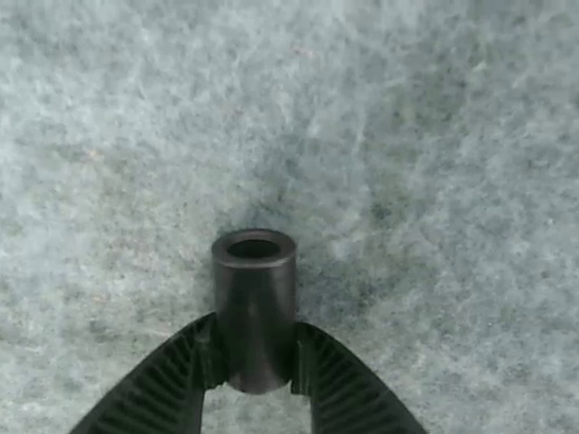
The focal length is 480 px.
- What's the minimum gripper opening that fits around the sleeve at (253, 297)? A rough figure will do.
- About 2 cm
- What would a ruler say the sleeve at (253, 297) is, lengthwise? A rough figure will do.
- About 4 cm
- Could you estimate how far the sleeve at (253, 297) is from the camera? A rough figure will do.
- About 10 cm
